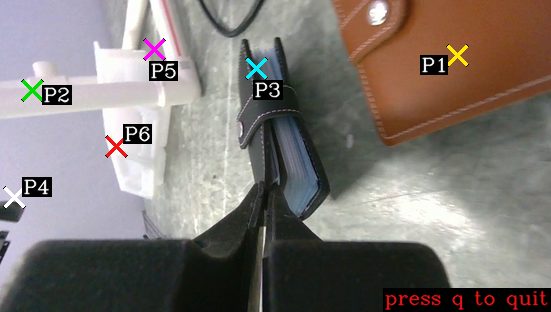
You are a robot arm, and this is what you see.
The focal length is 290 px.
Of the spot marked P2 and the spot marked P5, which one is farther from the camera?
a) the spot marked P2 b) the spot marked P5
b

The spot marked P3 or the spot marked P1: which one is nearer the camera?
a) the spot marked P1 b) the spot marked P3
a

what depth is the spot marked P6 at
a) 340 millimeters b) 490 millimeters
b

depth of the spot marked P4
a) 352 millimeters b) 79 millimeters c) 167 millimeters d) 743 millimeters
d

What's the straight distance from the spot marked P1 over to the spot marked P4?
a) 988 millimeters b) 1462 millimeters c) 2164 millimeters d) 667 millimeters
a

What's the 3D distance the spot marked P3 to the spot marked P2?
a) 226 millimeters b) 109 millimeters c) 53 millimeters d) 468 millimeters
a

